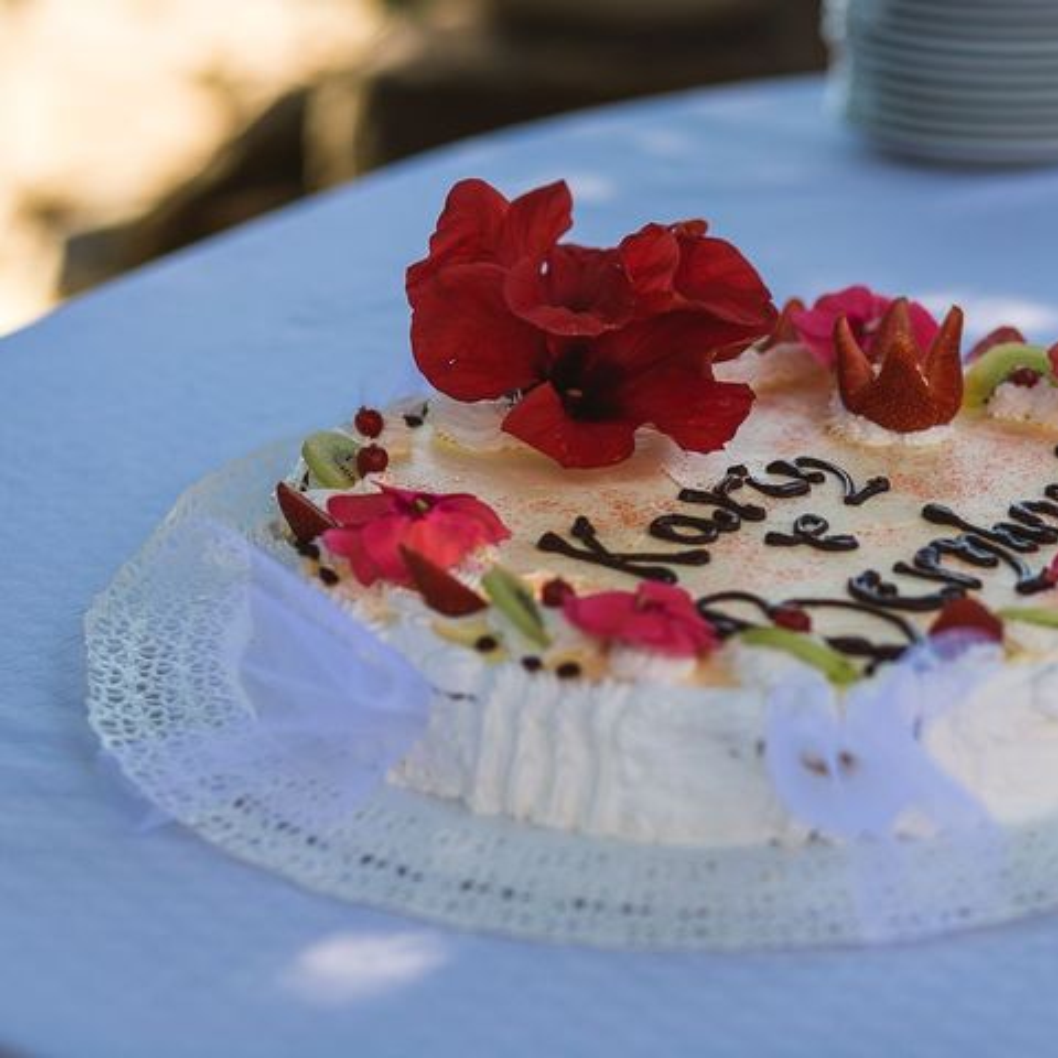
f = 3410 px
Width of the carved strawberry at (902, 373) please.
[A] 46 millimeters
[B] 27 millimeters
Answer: A
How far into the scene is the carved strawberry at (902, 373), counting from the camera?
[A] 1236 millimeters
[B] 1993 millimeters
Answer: A
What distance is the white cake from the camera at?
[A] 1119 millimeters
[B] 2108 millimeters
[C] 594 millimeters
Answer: A
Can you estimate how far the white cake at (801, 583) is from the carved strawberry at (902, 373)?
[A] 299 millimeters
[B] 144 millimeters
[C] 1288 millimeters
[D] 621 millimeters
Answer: B
